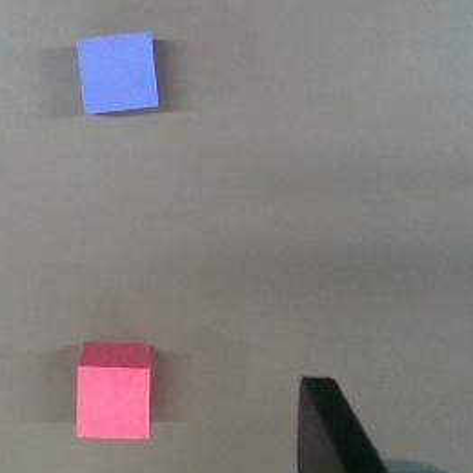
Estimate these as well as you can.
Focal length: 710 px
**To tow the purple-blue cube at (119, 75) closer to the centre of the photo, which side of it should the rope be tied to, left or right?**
Right.

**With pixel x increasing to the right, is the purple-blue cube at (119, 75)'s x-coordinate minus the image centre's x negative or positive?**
Negative.

